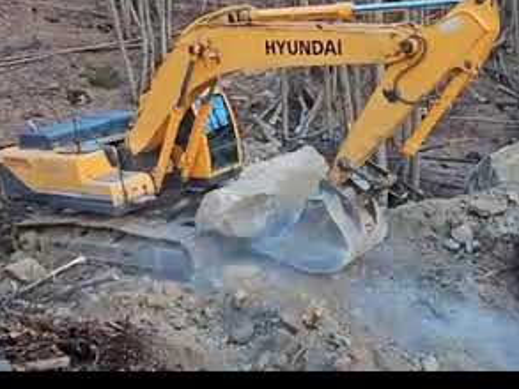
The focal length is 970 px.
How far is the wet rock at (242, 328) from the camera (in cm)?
724.6
